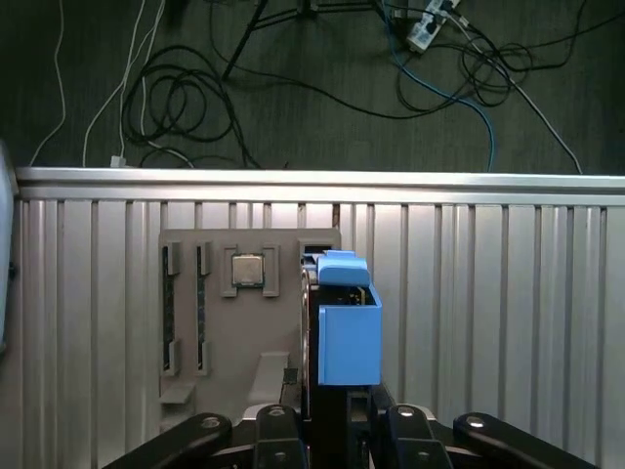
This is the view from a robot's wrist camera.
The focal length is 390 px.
[request] Would the disk need a longer hook than the processor chip near column 246, row 271 to pull it in to the camera?
[reply] no
[request] Which direction should the processor chip near column 246, row 271 be pushed, toward the camera or away from the camera, so it ends up the same distance from the lens as the disk?
[reply] toward the camera
[request] In image pixel coordinates, with x growing rightward, does the disk have a larger x value than the processor chip near column 246, row 271?
[reply] yes
[request] Suppose the disk gets packed so it sits right over the processor chip near column 246, row 271. In the photo, does the disk move left or right?
[reply] left
